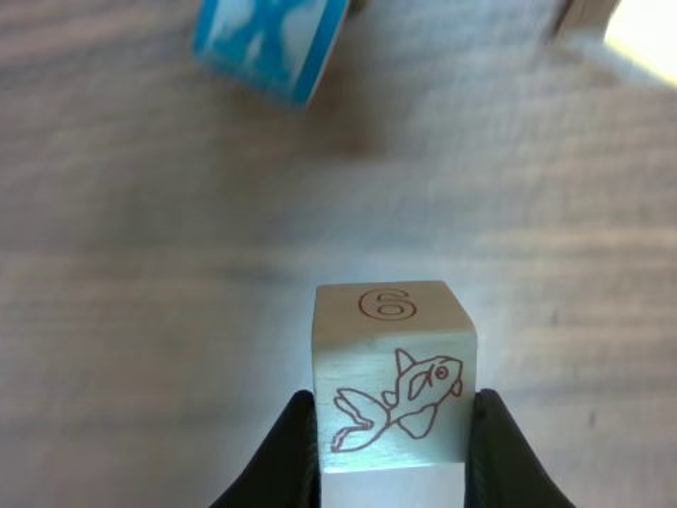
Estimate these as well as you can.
<question>What's the wooden block located at 392,329's width? Tell me briefly.</question>
<answer>Somewhere near 0.030 metres.</answer>
<question>How far away does the wooden block located at 392,329 sit from the point where this was shot? Tell me briefly.</question>
<answer>Close to 0.086 metres.</answer>
<question>What depth would a depth sensor at the camera report for the reddish-brown drawing located at 428,381? Tell me briefly.</question>
<answer>That's 0.086 metres.</answer>
<question>how far between the wooden block located at 392,329 and the reddish-brown drawing located at 428,381
Tell me briefly.</question>
<answer>0.012 metres or so.</answer>
